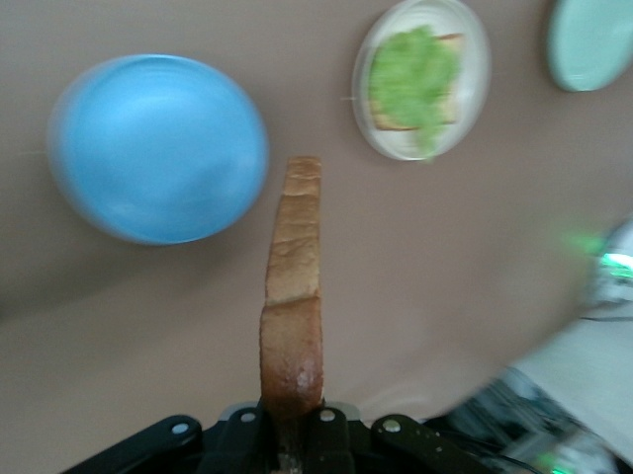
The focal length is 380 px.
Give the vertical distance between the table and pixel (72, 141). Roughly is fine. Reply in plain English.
It's 2 centimetres up.
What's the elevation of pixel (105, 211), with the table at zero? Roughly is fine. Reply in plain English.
It's 2 centimetres up.
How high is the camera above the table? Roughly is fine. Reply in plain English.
The camera is at 46 centimetres.
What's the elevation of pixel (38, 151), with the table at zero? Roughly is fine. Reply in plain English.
It's 0 centimetres up.
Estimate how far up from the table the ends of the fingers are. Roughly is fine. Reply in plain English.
The tips are 34 centimetres up.
